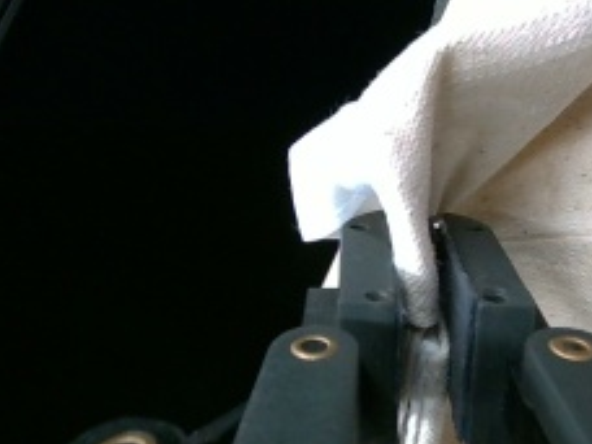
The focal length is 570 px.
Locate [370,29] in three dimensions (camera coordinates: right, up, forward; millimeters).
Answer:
(166, 424, 1235)

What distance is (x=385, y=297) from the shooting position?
8.1 centimetres

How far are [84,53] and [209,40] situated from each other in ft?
0.726

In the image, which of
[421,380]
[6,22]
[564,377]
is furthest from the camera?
[6,22]

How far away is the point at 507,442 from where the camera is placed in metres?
0.077

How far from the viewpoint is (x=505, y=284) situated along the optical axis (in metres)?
0.079

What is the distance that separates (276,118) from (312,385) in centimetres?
115.0

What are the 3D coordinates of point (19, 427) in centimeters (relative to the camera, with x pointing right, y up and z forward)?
(-52.4, -39.4, 114.7)

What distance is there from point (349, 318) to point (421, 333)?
0.019m

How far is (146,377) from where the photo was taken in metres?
1.223

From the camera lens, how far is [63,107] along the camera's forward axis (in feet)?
3.407

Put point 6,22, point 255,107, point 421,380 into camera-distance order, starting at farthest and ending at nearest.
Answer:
1. point 255,107
2. point 6,22
3. point 421,380

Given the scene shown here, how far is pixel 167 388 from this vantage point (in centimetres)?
125.1

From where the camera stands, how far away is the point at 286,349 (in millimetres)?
72

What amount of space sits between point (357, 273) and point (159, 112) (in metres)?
1.067

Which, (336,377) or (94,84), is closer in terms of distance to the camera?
(336,377)

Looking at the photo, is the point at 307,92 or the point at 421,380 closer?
the point at 421,380

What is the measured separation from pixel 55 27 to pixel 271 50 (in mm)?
385

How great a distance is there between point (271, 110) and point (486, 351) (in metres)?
1.135

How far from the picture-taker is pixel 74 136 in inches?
41.47

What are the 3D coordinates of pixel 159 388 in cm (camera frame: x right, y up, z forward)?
(-28.5, -35.5, 124.4)

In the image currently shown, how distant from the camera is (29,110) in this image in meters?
1.019

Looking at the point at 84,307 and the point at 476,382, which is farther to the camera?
the point at 84,307
